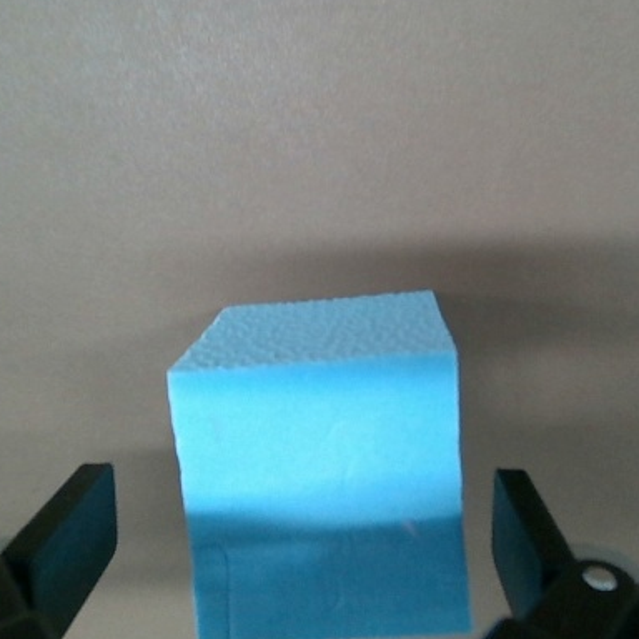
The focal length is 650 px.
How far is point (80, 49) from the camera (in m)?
0.172
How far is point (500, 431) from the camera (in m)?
0.184
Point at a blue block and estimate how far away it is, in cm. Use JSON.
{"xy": [317, 406], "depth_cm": 12.6}
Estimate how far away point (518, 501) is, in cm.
13.0
